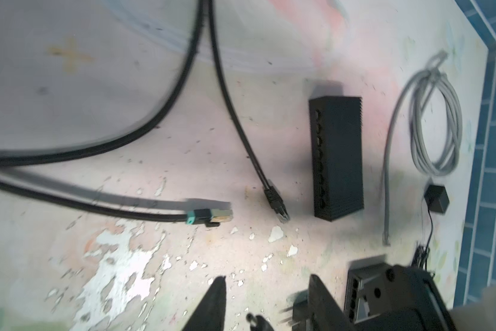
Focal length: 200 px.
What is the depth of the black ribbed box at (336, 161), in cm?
22.6
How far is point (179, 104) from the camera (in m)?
0.176
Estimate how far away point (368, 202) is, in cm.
33.0
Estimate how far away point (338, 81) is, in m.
0.273
